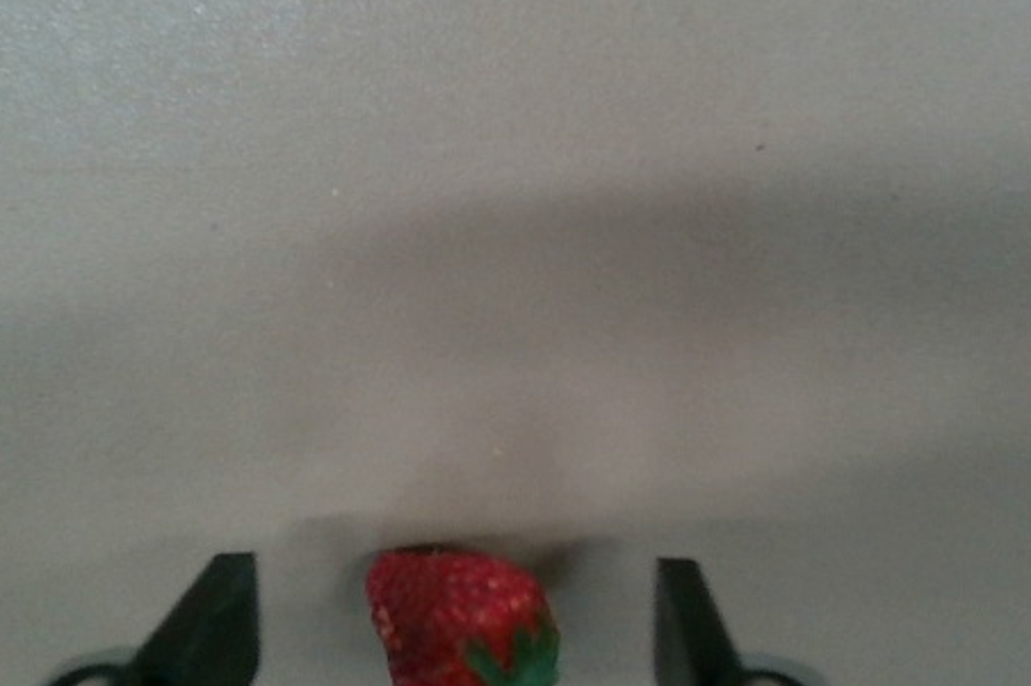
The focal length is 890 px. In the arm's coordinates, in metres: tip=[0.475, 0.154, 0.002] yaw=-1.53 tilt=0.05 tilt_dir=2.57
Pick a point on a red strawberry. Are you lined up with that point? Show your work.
Red strawberry: pixel (461, 621)
Where the gripper would land: (463, 593)
Error right in the picture ≈ 0.000 m
Error up in the picture ≈ -0.003 m
Picture right, in the arm's axes = (cos(yaw), sin(yaw)) = (cos(-1.53), sin(-1.53)) = (0.041, -0.999)
Picture up, in the arm's axes = (-sin(yaw), cos(yaw)) = (0.999, 0.041)
Move = error right × picture right + error up × picture up = 0.000 × (0.041, -0.999) + (-0.003) × (0.999, 0.041) = (-0.003, 0.000) m
Goal = tip + move = (0.475, 0.154) + (-0.003, 0.000) = (0.472, 0.154) m
Length of the move = √((-0.003)² + 0.000²) = 0.003 m
Lined up (within 0.02 m)? 0.003 < 0.02, so yes
